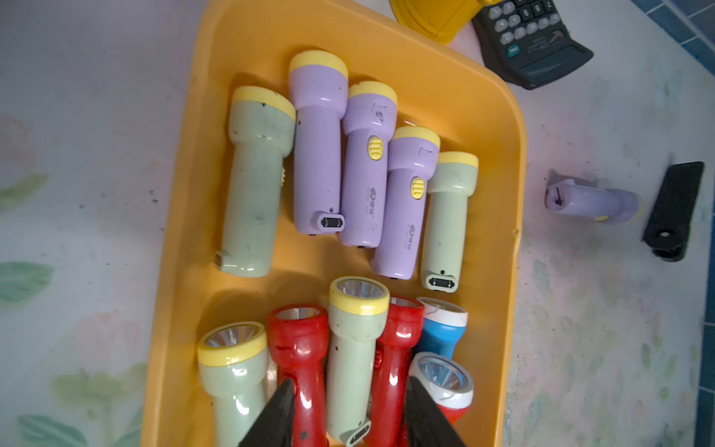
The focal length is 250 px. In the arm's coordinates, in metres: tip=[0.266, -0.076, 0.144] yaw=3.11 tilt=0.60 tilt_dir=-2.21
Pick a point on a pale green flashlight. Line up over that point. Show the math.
Pale green flashlight: pixel (353, 348)
Spot straight below the gripper: (303, 316)
Gap right in the picture ~ 0.037 m
Gap up in the picture ~ -0.025 m
Picture right, in the arm's axes = (cos(yaw), sin(yaw)) = (cos(3.11), sin(3.11)) = (-1.000, 0.032)
Picture up, in the arm's axes = (-sin(yaw), cos(yaw)) = (-0.032, -1.000)
Move = gap right * picture right + gap up * picture up = 0.037 * (-1.000, 0.032) + (-0.025) * (-0.032, -1.000) = (-0.036, 0.026) m
New position = tip + move = (0.266, -0.076) + (-0.036, 0.026) = (0.230, -0.050) m
Length of the move = sqrt((-0.036)**2 + 0.026**2) = 0.044 m
Lined up before the move (within 0.02 m)? 0.044 >= 0.02, so no
